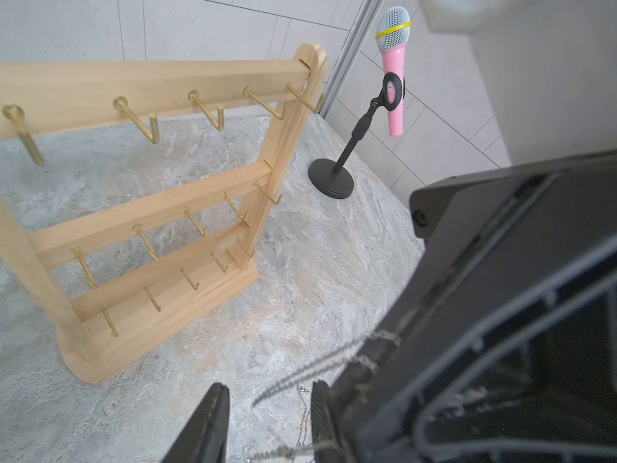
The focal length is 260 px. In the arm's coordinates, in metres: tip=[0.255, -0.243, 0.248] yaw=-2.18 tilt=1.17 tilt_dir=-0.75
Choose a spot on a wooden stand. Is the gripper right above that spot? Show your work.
Wooden stand: at (46, 103)
Where the gripper would land: (201, 440)
Error right in the image ≈ -0.104 m
Error up in the image ≈ 0.086 m
Image right, in the arm's axes = (cos(yaw), sin(yaw)) = (cos(-2.18), sin(-2.18)) = (-0.572, -0.820)
Image up, in the arm's axes = (-sin(yaw), cos(yaw)) = (0.820, -0.572)
Move = error right * image right + error up * image up = -0.104 * (-0.572, -0.820) + 0.086 * (0.820, -0.572) = (0.130, 0.036) m
Target = tip + move = (0.255, -0.243) + (0.130, 0.036) = (0.385, -0.207) m
Length of the move = sqrt(0.130^2 + 0.036^2) = 0.135 m
Lined up (within 0.02 m)? 0.135 >= 0.02, so no
